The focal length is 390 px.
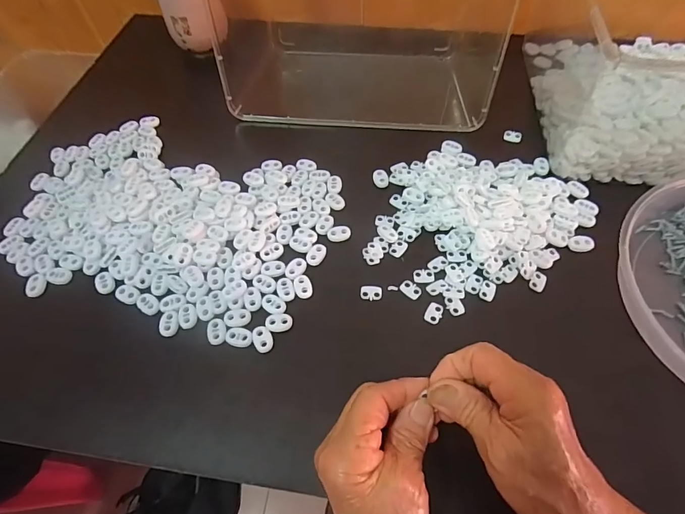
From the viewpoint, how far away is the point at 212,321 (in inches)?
12.96

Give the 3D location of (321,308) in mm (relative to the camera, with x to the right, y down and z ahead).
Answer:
(-18, 45, 340)

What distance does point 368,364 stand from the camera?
0.316 m

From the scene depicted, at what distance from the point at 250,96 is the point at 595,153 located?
43.9 centimetres

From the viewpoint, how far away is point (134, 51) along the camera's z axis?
1.960 ft

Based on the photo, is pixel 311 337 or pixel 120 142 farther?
pixel 120 142

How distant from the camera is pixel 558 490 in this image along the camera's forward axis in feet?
0.643

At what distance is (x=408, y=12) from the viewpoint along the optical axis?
0.571m

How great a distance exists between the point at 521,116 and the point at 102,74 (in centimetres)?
56.0

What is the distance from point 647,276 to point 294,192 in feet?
1.111

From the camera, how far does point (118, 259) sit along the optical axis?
1.188ft

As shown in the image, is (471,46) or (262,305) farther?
(471,46)

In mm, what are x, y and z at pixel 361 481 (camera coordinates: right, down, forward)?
(10, 117, 203)

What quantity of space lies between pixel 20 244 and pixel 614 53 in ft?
1.763

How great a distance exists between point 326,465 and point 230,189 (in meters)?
0.281

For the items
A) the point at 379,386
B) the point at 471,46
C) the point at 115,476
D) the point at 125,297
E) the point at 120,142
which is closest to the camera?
the point at 379,386

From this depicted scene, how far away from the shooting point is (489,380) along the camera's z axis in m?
0.229

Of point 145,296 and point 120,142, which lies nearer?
point 145,296

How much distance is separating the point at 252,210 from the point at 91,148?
0.223 meters

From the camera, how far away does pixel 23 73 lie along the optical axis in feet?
2.337

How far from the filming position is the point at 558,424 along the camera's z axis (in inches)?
7.96

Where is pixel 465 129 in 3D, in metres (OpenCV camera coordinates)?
(0.140, -0.146, 0.444)

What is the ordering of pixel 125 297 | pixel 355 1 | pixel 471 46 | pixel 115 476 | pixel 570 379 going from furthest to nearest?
pixel 115 476
pixel 355 1
pixel 471 46
pixel 125 297
pixel 570 379
